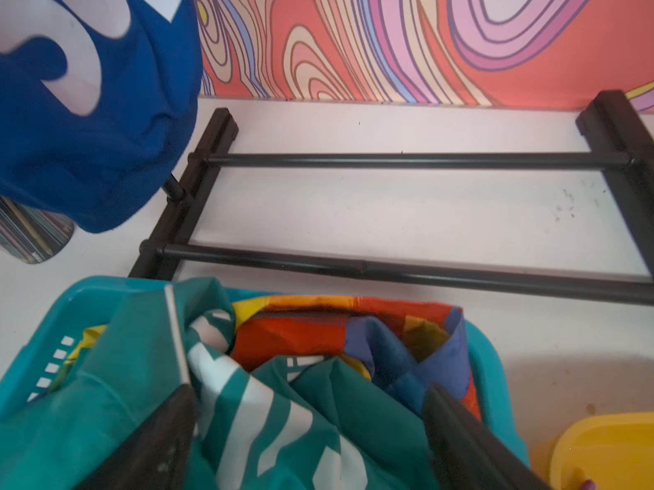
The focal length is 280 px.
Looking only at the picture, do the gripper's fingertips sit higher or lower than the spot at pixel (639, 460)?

higher

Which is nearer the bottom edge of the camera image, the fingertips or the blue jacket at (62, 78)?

the fingertips

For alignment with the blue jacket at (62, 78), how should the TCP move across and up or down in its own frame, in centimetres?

left: 19.2 cm, up: 9.7 cm

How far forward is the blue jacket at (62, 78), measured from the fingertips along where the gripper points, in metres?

0.181 m

